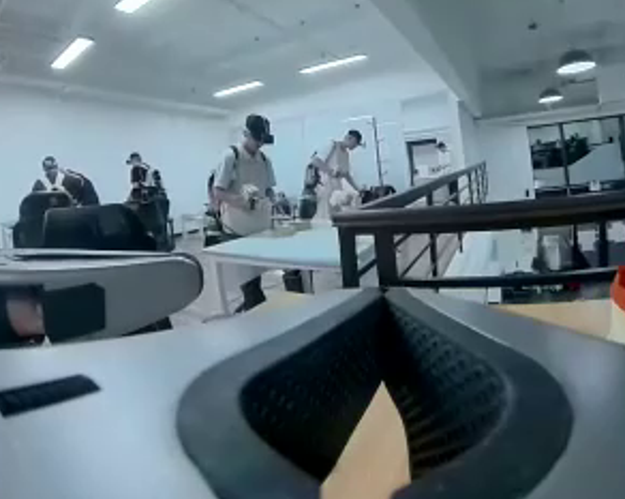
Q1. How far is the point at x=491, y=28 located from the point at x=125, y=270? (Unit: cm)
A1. ~547.5 centimeters

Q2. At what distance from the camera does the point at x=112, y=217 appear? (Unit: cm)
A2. It's 113.8 centimeters away.

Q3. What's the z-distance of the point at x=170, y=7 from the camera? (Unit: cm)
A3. I'd say 365.2 centimeters.

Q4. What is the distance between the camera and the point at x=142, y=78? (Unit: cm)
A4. The camera is 534.8 centimeters from the point at x=142, y=78.

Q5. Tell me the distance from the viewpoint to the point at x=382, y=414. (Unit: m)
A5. It's roughly 0.557 meters from the lens.

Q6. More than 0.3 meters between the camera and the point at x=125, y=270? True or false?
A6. false

